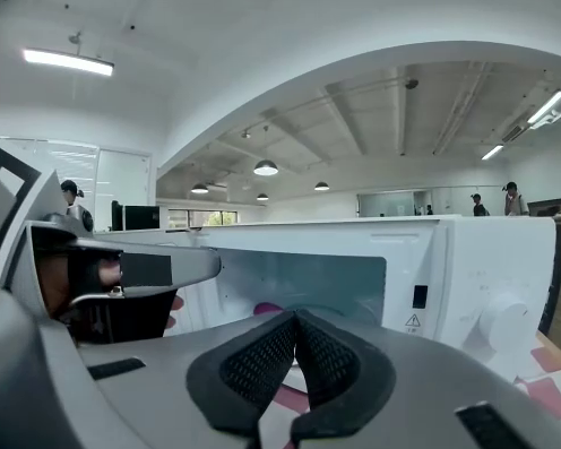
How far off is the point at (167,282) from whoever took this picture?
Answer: Roughly 0.10 m.
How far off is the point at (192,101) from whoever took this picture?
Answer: Roughly 2.19 m.
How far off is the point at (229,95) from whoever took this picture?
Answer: Roughly 1.63 m.
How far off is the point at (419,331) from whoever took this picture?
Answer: Roughly 0.12 m.
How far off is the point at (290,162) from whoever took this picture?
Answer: Roughly 5.93 m.
